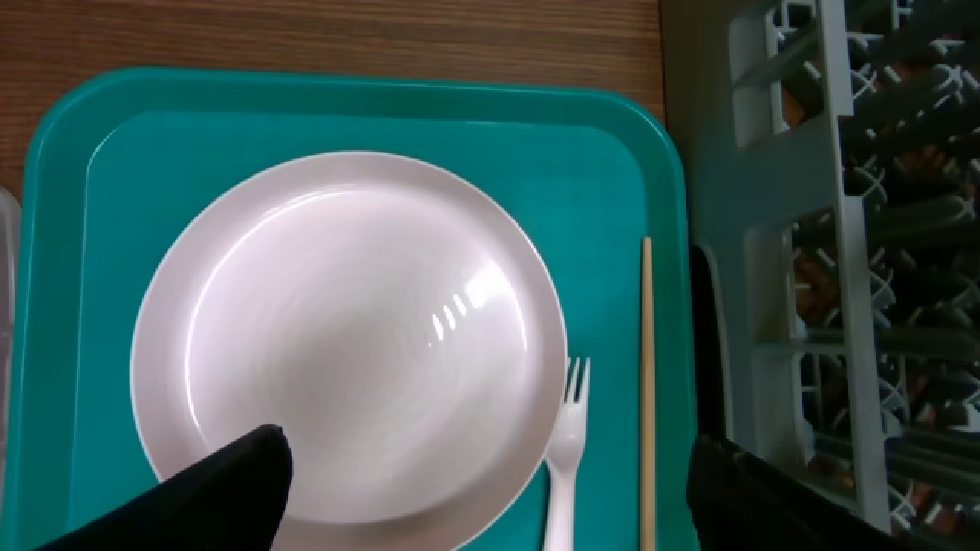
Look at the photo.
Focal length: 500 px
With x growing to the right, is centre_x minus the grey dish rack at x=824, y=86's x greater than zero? no
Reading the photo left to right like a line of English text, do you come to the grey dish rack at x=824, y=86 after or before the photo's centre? after
